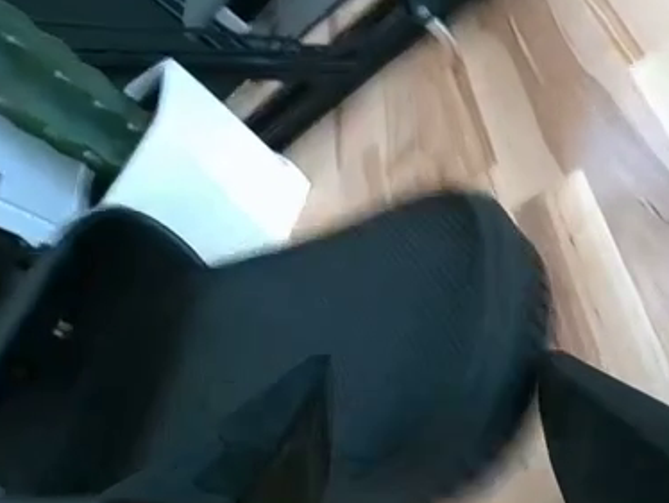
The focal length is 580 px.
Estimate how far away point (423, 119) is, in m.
0.437
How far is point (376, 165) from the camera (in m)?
0.451
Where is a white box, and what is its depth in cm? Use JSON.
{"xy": [208, 178], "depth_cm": 42.6}
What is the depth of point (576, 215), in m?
0.306
